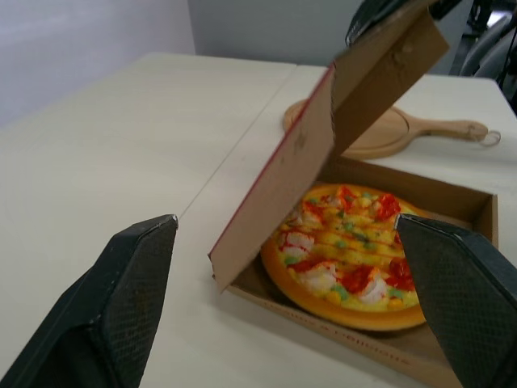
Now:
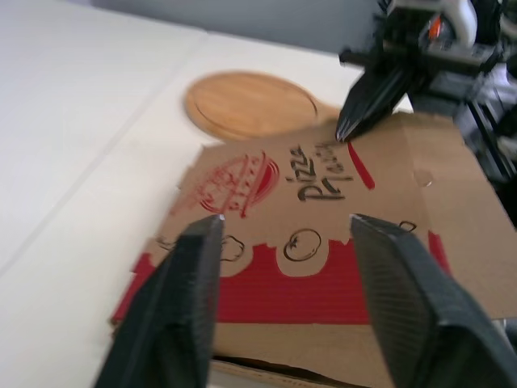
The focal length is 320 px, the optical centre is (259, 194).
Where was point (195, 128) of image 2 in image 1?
hidden
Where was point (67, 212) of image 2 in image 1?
[195, 210]
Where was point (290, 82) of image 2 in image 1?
hidden
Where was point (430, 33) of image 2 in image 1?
out of view
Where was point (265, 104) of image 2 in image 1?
hidden
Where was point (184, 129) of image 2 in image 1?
hidden
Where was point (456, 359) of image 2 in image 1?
on the gripper
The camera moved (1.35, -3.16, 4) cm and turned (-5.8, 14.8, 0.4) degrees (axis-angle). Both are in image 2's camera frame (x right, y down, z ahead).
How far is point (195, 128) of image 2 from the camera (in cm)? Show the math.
In image 1: hidden, so can't triangulate
Depth by eye ≈ 39.6 cm
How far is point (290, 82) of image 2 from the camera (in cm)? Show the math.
In image 1: hidden, so can't triangulate
Depth by eye ≈ 49.6 cm
